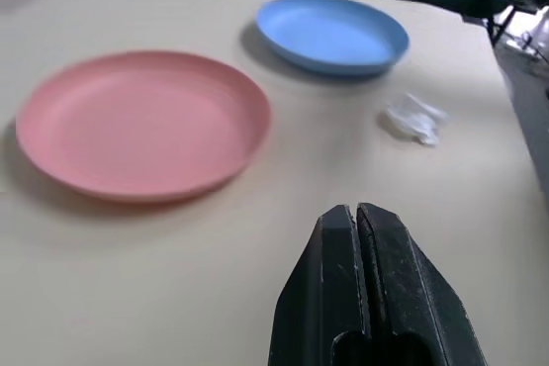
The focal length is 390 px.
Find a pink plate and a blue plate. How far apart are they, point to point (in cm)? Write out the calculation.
Pink plate: at (152, 126), depth ≈ 32.9 cm
Blue plate: at (330, 35), depth ≈ 49.9 cm
Difference in the image plane ≈ 21.3 cm
Depth difference = 49.9 - 32.9 = 17.0 cm
Distance = sqrt(difference in the image plane^2 + depth difference^2) = sqrt(21.3^2 + 17.0^2) = 27.3 cm
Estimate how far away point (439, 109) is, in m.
0.417
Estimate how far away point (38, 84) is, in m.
0.350
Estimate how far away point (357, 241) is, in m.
0.078
